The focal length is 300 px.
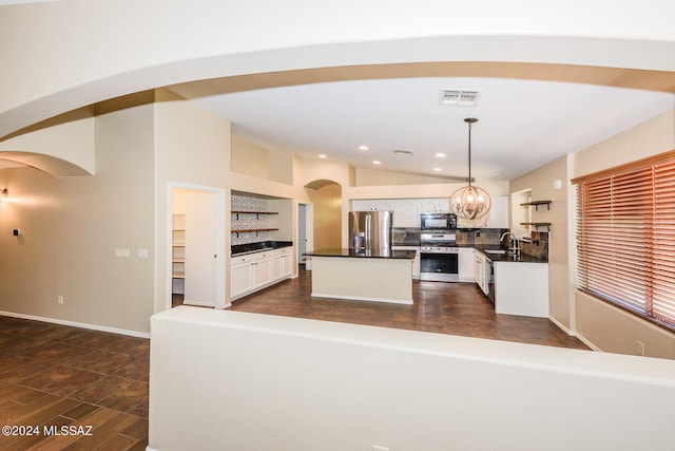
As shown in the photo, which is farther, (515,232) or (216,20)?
(515,232)

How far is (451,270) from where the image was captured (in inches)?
270

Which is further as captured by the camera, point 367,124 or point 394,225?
point 394,225

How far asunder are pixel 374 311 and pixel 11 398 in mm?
4030

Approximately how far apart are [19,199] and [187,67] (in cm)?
506

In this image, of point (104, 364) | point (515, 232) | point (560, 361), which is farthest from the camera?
point (515, 232)

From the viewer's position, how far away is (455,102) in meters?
2.58

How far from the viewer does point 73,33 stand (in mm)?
1718

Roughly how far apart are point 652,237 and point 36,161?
258 inches

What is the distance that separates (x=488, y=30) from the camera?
114cm

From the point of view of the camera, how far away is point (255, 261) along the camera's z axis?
19.7 ft

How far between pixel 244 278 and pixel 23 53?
427 centimetres

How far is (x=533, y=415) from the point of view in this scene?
1.15 m

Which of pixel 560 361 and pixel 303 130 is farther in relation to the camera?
pixel 303 130

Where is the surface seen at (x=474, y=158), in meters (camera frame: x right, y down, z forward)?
(2.22, -1.08, 4.84)

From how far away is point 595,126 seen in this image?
271 centimetres

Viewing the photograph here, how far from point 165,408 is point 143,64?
191 cm

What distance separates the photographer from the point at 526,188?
541 cm

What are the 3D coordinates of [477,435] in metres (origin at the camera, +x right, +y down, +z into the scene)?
(0.57, 0.86, 1.22)

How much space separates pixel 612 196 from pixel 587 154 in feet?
2.15

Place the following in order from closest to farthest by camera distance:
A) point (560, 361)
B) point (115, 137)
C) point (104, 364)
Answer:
point (560, 361), point (104, 364), point (115, 137)

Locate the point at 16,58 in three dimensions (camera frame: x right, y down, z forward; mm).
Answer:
(-2049, -1063, 1903)

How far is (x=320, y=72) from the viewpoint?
8.12 ft
